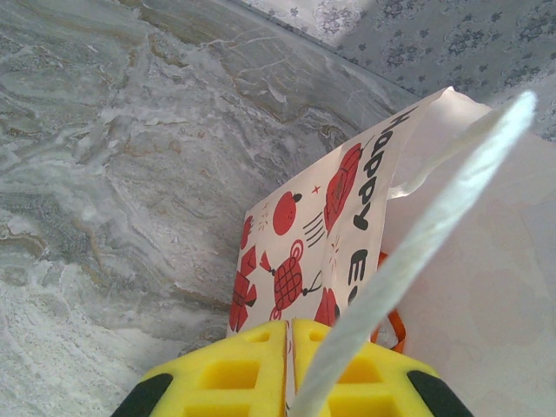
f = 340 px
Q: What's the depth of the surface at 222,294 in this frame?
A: 0.346 m
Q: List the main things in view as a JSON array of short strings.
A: ["paper bag with red designs", "white rope handle", "yellow gripper fingers", "grey marbled surface", "floral-patterned surface"]
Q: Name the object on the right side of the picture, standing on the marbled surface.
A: a paper gift bag
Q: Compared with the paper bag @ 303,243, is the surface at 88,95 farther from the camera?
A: yes
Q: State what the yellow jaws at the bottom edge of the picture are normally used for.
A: They are used to grip and pick up objects.
